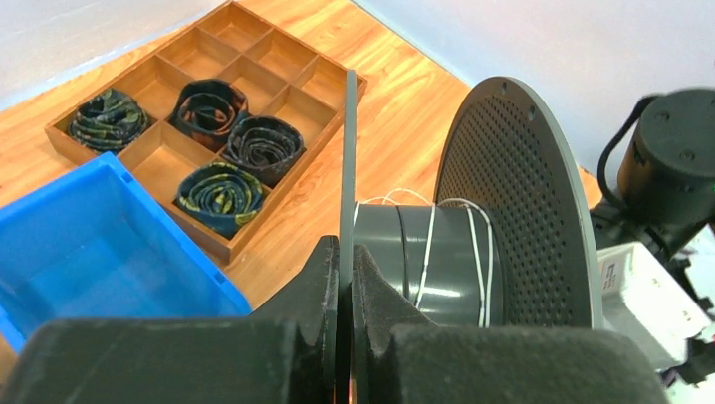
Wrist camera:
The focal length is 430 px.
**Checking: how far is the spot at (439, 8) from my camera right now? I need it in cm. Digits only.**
82.5

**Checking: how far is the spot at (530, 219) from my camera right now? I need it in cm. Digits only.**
14.4

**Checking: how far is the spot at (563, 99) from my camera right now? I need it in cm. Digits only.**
79.0

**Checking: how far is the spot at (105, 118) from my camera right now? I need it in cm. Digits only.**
48.3

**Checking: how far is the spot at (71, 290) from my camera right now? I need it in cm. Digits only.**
44.0

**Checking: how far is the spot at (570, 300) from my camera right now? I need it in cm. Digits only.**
12.1

